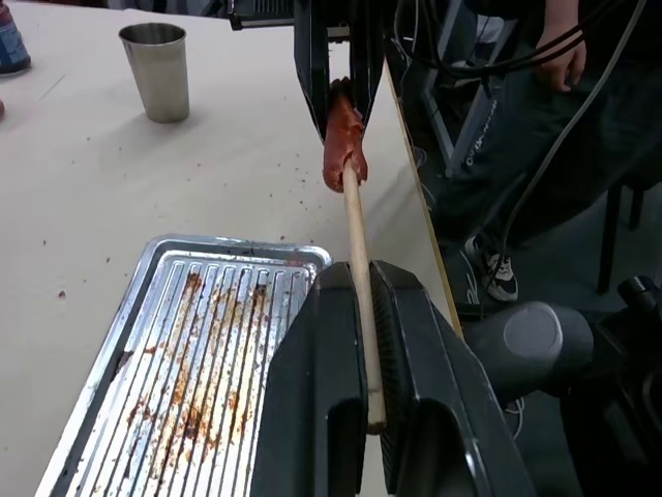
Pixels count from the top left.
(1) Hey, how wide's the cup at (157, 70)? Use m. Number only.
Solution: 0.051
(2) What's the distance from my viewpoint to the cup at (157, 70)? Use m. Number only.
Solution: 0.391
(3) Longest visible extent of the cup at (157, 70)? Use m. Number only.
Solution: 0.096
